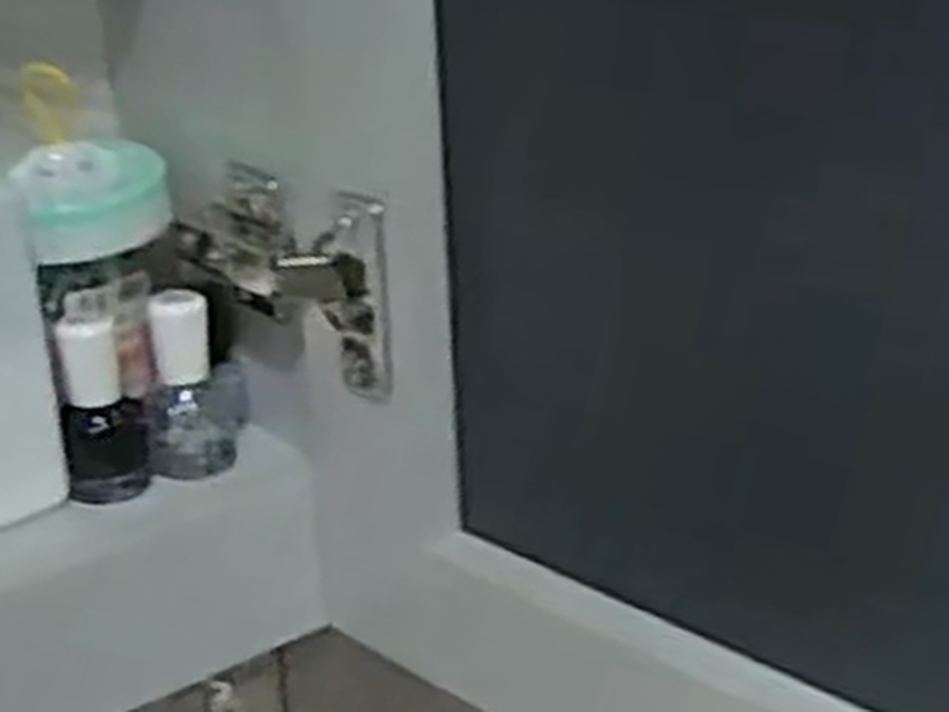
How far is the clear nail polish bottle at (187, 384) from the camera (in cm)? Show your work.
Edge pixels: (191, 289), (194, 481)
Actual span ~ 6.5 cm
Span in pixels = sqrt((194 - 191)**2 + (481 - 289)**2) = 192 px
Focal length ~ 1580 px
Distance = focal length * actual span / span in pixels = 1580 * 6.5 / 192 = 53.5 cm
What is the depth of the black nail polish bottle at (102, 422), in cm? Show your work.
Edge pixels: (94, 318), (113, 503)
Actual span ~ 6.2 cm
Span in pixels = sqrt((113 - 94)**2 + (503 - 318)**2) = 186 px
Distance = focal length * actual span / span in pixels = 1580 * 6.2 / 186 = 52.7 cm
